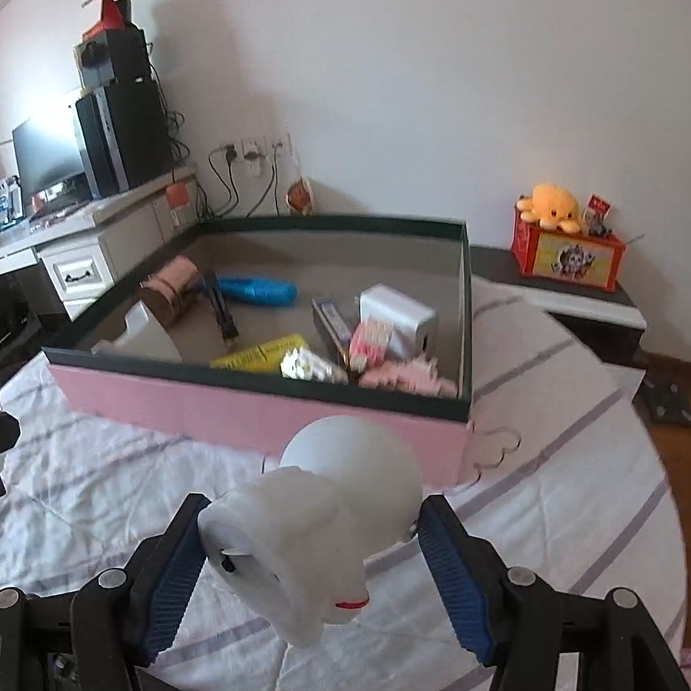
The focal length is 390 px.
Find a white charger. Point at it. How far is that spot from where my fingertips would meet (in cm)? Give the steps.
Where the fingertips would meet: at (316, 511), depth: about 12.9 cm
White charger: at (413, 320), depth: about 22.2 cm
Forward = object depth - fingertip depth = 22.2 - 12.9 = 9.3 cm
Right of the fingertips: about 5.8 cm
Down from the fingertips: about -8.6 cm
Straight-line distance = sqrt(forward^2 + right^2 + down^2) = sqrt(9.3^2 + 5.8^2 + (-8.6)^2) = 13.9 cm
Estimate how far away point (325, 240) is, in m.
0.355
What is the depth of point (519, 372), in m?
0.237
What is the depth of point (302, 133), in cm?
102.7
